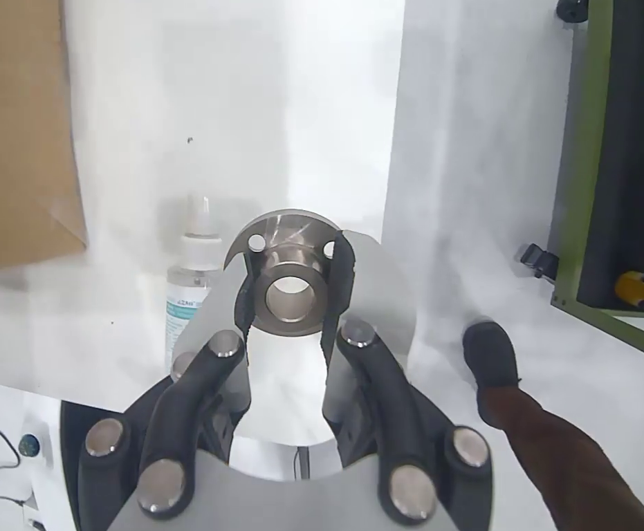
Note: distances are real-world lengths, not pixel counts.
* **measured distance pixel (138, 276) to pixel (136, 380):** 8.4 cm
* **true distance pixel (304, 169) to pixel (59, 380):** 26.1 cm
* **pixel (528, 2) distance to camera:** 70.2 cm
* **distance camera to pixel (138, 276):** 22.7 cm
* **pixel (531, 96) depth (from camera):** 73.4 cm
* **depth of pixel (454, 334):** 83.7 cm
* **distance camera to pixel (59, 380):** 25.2 cm
